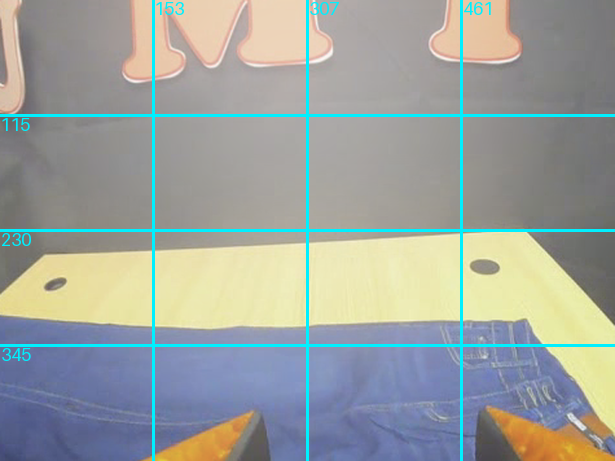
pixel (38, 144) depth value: 637 millimeters
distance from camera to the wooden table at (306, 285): 658 millimeters
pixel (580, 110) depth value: 586 millimeters
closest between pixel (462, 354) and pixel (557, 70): pixel (462, 354)
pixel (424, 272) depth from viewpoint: 661 millimeters
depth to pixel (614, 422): 298 millimeters
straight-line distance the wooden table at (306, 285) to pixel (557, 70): 585 millimeters
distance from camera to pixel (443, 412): 362 millimeters
